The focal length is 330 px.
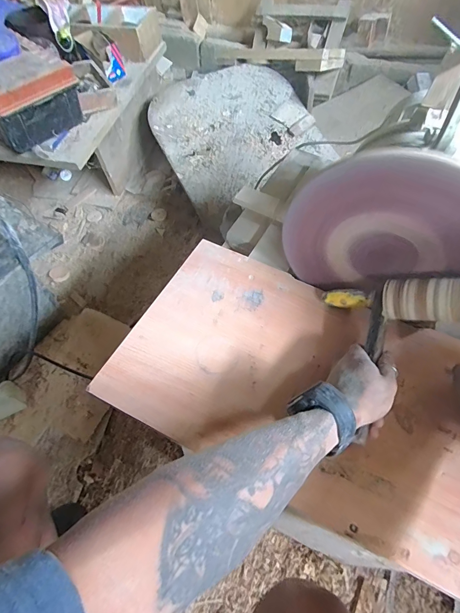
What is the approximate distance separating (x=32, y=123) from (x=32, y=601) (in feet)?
3.368

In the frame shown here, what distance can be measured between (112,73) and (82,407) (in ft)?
3.451

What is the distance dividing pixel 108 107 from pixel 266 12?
1.151 metres

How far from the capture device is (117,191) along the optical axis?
1207 millimetres

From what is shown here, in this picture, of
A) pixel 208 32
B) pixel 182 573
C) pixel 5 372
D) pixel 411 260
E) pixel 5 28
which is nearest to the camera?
pixel 182 573

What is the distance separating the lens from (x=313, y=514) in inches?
13.59

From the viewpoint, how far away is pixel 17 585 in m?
0.152

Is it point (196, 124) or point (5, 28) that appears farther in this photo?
point (196, 124)

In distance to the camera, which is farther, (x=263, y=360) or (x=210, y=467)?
(x=263, y=360)

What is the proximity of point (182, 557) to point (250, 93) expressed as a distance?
1.388 metres

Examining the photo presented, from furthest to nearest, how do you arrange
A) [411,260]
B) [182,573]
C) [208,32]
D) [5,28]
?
[208,32]
[5,28]
[411,260]
[182,573]

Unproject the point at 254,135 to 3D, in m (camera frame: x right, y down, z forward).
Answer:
(0.087, -0.598, 1.173)

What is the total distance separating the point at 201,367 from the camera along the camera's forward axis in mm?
433

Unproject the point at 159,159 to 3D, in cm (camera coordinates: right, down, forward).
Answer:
(-28.6, -59.4, 135.4)

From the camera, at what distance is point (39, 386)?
783 millimetres

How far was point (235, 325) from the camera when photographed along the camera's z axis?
0.473m

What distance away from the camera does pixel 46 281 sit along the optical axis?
3.125ft

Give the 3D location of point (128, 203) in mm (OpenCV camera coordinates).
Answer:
(-365, -372, 1205)

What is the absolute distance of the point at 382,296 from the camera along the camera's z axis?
16.79 inches

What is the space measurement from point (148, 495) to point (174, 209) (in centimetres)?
109.1

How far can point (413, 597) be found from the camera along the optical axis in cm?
53.7

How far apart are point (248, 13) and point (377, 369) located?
221.4cm

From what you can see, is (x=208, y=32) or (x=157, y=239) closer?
(x=157, y=239)
